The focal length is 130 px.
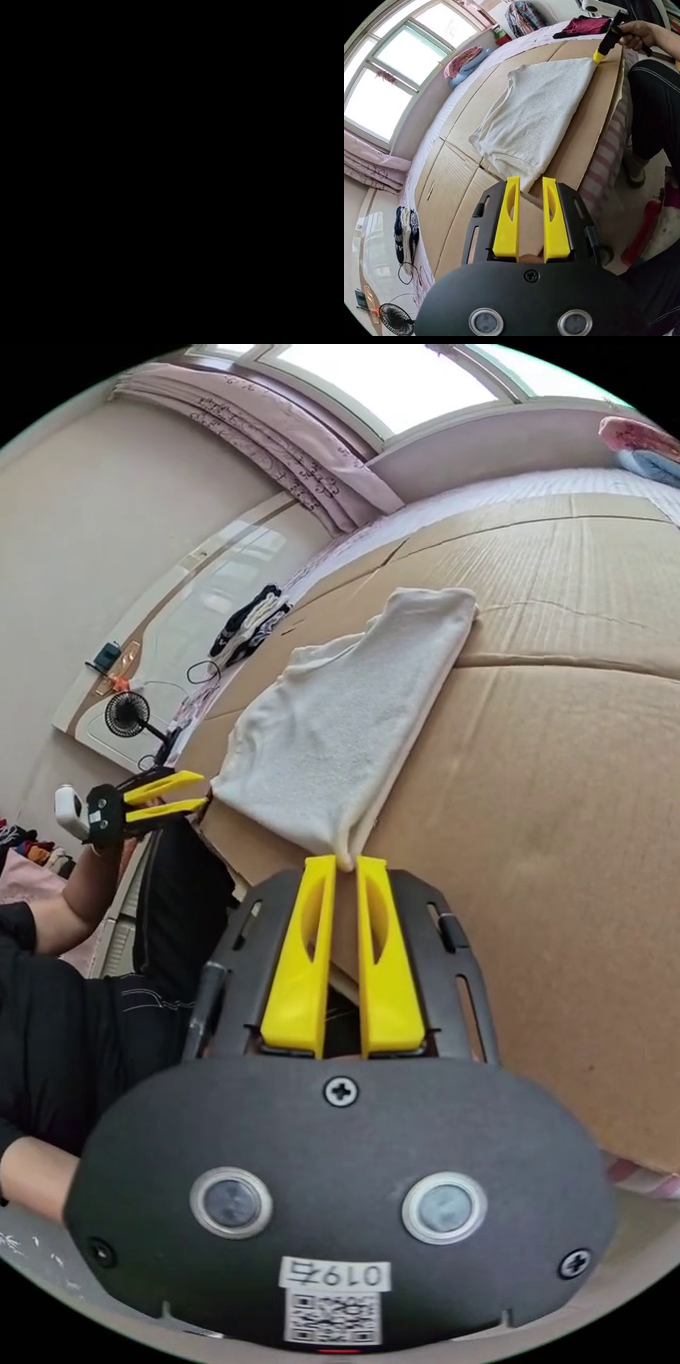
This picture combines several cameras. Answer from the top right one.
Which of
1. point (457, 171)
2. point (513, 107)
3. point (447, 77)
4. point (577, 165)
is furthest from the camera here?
point (447, 77)

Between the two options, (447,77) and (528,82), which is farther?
(447,77)

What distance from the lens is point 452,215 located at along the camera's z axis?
40.9cm

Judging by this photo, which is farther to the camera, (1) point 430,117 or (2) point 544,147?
(1) point 430,117

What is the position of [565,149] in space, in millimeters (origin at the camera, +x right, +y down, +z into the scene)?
(105, -40, 237)

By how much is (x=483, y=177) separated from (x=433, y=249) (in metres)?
0.451

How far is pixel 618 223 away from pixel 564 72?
2.785 ft

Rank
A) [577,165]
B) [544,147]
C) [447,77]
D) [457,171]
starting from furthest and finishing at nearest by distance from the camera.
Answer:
[447,77]
[457,171]
[544,147]
[577,165]

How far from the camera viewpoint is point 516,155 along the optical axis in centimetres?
28.0

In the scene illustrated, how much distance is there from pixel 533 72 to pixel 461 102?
2.642 feet

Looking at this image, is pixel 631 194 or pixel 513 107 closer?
pixel 513 107

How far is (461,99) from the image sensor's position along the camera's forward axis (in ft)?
3.301

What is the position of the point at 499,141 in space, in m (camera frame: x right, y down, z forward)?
(-0.033, -0.069, 0.332)

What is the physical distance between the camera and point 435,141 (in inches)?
40.44

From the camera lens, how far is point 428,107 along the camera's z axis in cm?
190.9

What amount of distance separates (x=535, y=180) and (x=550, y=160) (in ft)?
0.160

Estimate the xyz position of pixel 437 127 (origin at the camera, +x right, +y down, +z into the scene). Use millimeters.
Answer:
(-904, -495, 1366)

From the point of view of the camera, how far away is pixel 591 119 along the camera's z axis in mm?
214

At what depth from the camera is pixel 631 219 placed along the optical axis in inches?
20.02

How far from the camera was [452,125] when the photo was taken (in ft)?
2.696

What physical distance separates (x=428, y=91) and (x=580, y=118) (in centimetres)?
263.4

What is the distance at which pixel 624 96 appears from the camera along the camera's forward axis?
19.3 centimetres

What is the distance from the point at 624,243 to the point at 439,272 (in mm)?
1002
